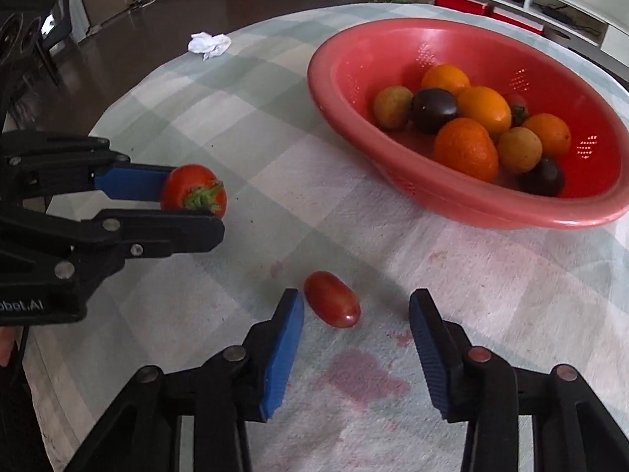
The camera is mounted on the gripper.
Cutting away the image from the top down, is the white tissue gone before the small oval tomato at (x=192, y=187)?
Yes.

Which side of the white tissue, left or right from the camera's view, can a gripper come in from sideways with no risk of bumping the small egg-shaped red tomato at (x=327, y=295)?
Left.

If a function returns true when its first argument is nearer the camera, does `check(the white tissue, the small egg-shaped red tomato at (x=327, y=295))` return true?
No.

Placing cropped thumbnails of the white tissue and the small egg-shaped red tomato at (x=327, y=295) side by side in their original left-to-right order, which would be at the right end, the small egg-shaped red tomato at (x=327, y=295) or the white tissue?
The small egg-shaped red tomato.

